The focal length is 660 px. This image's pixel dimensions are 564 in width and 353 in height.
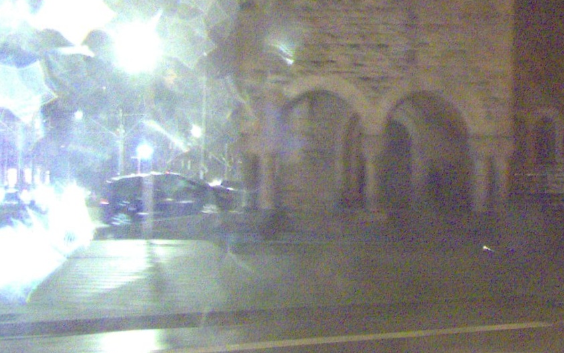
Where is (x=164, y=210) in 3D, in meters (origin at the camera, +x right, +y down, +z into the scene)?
(-3.49, 0.99, 20.88)

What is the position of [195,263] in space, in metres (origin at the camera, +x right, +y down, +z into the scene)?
(-1.39, 1.37, 11.16)

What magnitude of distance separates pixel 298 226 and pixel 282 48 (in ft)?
14.6

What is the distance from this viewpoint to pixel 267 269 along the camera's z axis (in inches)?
412

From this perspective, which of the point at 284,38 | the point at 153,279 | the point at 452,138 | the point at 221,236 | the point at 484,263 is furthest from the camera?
the point at 452,138

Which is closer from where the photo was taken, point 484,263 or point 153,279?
point 153,279

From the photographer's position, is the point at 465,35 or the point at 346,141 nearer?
the point at 465,35

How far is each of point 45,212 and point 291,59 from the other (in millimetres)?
7041

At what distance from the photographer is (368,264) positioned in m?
11.0

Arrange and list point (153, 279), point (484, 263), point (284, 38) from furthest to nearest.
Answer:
point (284, 38) → point (484, 263) → point (153, 279)

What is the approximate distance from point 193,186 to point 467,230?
30.2 feet

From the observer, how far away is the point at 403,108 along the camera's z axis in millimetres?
22069

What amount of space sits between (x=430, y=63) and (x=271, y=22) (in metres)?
4.20

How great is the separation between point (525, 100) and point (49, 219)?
615 inches

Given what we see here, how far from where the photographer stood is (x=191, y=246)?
13624mm

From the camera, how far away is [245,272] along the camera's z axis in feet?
33.3

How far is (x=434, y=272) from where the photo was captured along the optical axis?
33.4ft

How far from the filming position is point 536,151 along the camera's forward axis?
2260 centimetres

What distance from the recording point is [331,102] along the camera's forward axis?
2215cm

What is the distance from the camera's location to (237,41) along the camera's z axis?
1726 cm

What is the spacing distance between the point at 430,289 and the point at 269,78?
933 centimetres

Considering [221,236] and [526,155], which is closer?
[221,236]

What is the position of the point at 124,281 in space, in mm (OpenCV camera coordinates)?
(-2112, 1381, 9431)
